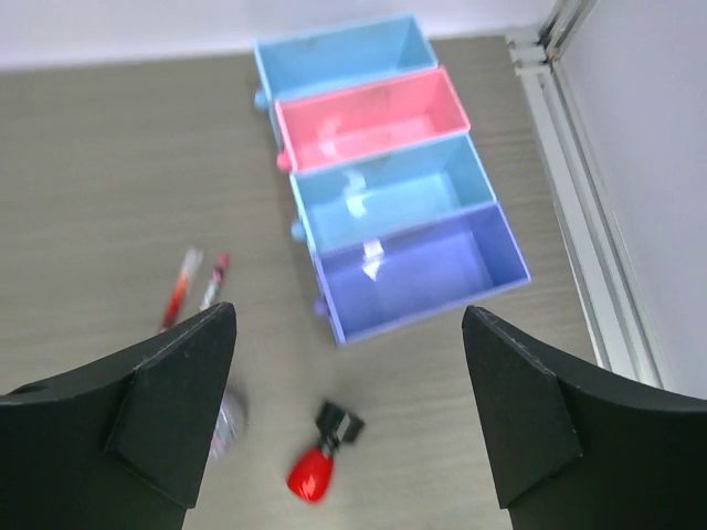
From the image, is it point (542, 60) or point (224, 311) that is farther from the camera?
point (542, 60)

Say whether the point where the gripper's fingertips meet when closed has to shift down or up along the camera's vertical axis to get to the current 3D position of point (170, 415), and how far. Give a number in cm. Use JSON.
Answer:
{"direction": "down", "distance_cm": 1.7}

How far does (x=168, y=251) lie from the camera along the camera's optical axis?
0.423 metres

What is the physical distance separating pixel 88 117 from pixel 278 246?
0.851 ft

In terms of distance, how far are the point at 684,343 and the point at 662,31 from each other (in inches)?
11.69

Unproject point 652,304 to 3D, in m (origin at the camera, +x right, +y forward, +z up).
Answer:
(0.310, 0.447, -0.041)

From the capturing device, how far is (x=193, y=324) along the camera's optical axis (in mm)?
122

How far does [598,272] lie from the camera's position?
1.479ft

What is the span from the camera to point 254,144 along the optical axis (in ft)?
1.521

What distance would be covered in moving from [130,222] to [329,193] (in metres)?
0.201

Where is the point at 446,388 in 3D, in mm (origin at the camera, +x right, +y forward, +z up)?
(84, 395, -113)

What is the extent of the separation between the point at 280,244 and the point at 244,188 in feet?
0.240

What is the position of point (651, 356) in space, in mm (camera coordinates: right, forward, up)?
(300, 434, -93)

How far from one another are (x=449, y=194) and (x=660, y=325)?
0.833ft

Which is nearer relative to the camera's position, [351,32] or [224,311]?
[224,311]

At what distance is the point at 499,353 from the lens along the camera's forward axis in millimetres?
113

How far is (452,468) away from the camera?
0.375 meters

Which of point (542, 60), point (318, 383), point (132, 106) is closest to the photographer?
point (318, 383)

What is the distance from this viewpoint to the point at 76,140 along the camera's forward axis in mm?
456

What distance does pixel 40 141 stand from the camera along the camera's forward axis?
454 mm

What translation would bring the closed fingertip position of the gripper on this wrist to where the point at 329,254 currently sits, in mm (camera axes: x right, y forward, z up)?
(-18, 213, 26)

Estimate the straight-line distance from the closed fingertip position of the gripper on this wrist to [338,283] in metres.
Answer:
0.270

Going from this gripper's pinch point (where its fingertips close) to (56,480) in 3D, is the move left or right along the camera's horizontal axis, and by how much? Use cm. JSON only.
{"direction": "left", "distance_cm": 4.2}

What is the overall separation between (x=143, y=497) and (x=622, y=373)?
45.4 cm

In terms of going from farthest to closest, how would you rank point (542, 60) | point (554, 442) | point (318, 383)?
point (542, 60) → point (318, 383) → point (554, 442)

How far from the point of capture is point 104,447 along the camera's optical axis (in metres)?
0.075

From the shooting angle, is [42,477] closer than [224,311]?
Yes
